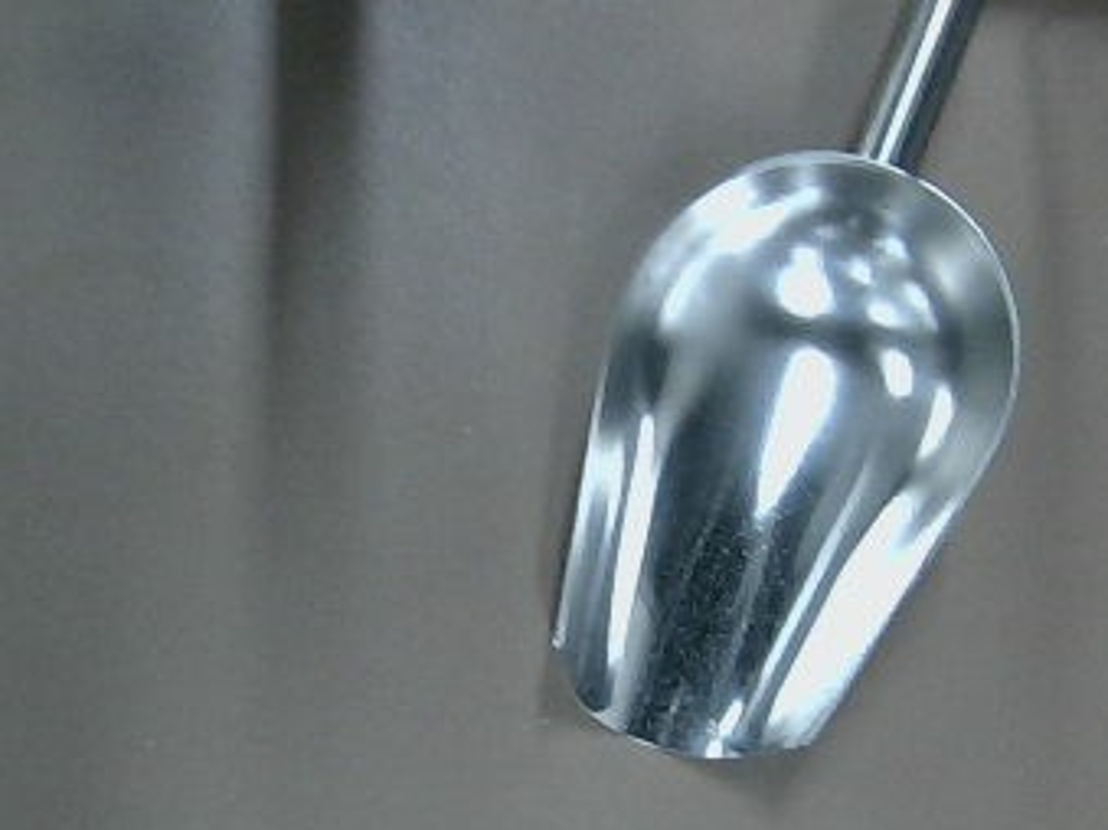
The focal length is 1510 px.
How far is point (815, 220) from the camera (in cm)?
36.2
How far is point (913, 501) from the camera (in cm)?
36.9
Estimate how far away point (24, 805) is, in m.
0.37
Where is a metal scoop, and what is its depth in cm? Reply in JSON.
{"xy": [805, 397], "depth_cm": 36.9}
